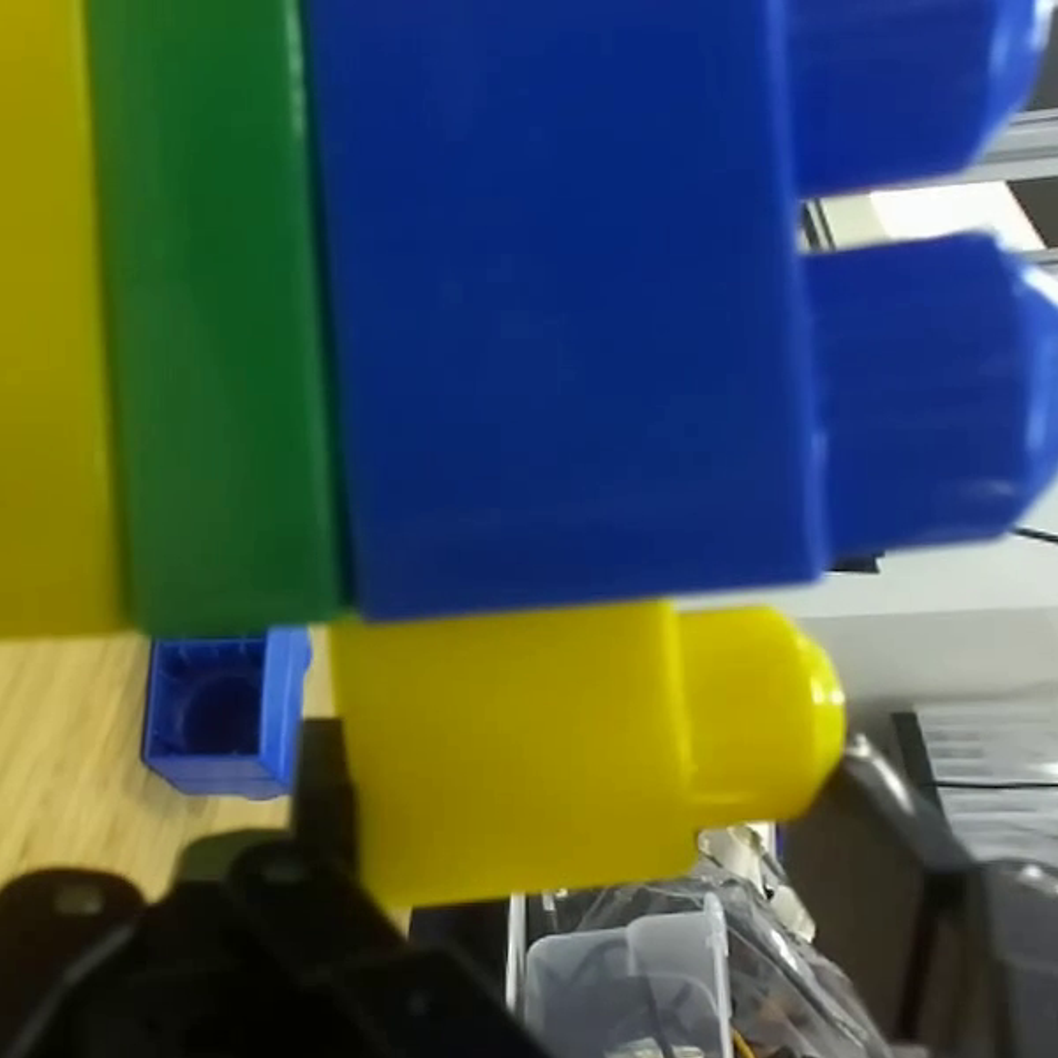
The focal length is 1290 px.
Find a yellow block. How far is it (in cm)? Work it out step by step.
Position in the image: (508, 757)
Endpoints: (354, 768), (843, 732)
Apparent size = sqrt((843 - 354)**2 + (768 - 732)**2) = 490 px
Actual size ~ 5.6 cm
Depth = focal length * actual size / apparent size = 1290 * 5.6 / 490 = 14.7 cm
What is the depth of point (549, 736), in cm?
14.2
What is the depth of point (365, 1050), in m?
0.09
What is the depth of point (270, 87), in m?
0.11
